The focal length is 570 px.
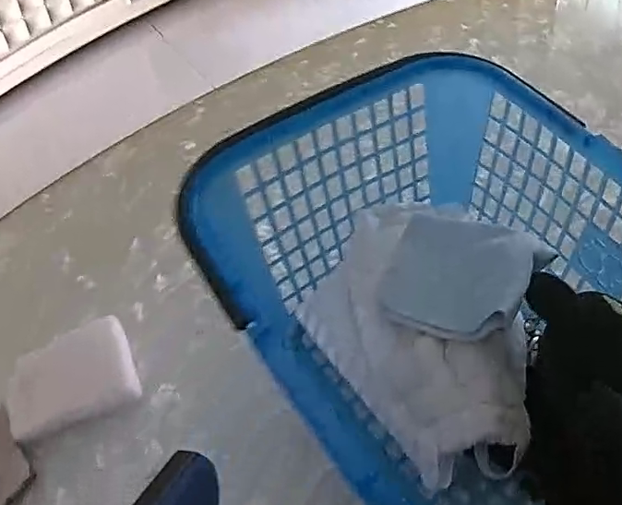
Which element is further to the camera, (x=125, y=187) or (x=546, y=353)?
(x=125, y=187)

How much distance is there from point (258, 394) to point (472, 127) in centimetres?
20.2

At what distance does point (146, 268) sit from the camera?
0.417 metres

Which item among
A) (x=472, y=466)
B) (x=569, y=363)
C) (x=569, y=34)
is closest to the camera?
(x=569, y=363)

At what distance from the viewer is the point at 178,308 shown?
0.391 m

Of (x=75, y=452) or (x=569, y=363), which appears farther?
(x=75, y=452)

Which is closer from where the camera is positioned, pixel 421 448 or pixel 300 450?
pixel 421 448

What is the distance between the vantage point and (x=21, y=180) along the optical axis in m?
1.207

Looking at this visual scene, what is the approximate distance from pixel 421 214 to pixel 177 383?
187mm

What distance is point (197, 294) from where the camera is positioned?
395mm

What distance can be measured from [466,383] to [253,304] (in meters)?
0.111

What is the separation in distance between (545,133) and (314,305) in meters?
0.161

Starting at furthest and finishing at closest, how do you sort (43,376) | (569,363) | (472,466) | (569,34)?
(569,34)
(43,376)
(472,466)
(569,363)

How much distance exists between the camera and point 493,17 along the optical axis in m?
0.568

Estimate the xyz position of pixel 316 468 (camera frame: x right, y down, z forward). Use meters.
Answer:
(0.000, 0.122, 0.307)

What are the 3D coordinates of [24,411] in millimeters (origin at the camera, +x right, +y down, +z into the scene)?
(-206, 102, 348)

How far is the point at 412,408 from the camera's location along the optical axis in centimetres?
26.1

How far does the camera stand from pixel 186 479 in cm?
9.9

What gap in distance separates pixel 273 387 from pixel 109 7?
4.782ft

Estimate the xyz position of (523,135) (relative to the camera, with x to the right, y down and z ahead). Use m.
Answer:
(0.107, -0.062, 0.273)

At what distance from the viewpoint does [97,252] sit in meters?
0.436

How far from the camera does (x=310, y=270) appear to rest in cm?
32.4

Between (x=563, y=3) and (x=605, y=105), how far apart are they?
0.678 ft
